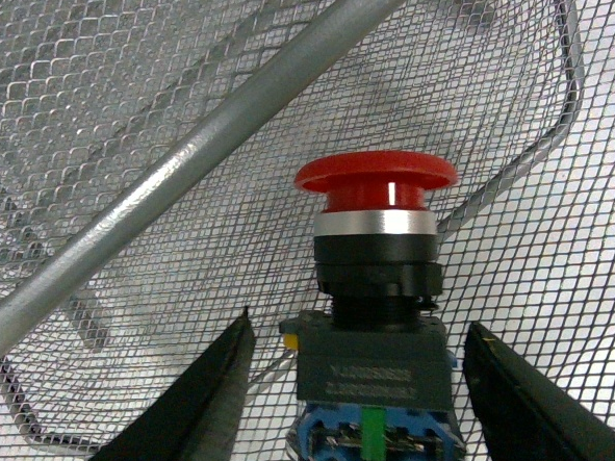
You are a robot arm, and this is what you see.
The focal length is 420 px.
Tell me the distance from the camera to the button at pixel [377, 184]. 9.3 cm
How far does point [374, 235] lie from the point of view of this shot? 9.1 cm
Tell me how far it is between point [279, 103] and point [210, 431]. 7.1 cm
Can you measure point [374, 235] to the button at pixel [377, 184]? 1.2 cm
